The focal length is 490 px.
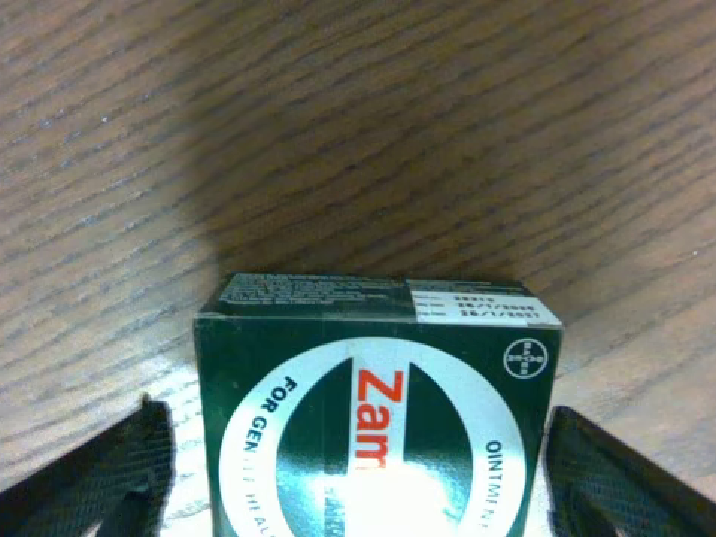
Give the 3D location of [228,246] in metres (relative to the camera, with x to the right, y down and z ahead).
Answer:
(-0.028, -0.005, 0.103)

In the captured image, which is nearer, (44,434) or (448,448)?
(448,448)

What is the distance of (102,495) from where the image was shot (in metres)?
0.07

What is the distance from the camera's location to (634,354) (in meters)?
0.11

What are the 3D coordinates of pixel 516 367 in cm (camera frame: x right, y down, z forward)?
(2.6, 1.6, 7.8)

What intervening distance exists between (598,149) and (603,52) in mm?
18

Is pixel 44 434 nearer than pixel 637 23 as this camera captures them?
No

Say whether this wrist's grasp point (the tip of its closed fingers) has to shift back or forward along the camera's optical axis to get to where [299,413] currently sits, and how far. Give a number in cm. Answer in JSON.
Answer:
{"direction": "back", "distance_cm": 1.7}

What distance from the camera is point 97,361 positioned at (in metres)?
0.11

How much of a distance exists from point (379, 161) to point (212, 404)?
5.6 centimetres

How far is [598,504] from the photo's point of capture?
0.07 meters

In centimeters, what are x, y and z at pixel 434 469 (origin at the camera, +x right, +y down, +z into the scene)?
(1.3, 3.4, 8.1)

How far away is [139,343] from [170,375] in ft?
0.03

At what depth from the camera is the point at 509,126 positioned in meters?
0.10

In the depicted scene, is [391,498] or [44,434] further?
[44,434]

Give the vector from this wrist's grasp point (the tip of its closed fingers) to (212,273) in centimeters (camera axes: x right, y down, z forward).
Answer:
(-3.1, -3.3, 1.0)

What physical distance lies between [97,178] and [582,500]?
10.9cm

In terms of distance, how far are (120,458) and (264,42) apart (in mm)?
78

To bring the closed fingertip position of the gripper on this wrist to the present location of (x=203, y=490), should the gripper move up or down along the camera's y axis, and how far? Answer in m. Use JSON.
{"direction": "down", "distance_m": 0.021}

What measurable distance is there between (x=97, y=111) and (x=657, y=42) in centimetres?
11.0

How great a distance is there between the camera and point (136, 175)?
0.10 metres

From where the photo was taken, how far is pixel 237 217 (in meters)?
0.10

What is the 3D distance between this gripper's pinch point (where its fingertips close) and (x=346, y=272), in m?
0.04

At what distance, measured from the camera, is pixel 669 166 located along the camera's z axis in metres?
0.10

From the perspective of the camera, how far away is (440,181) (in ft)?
0.33
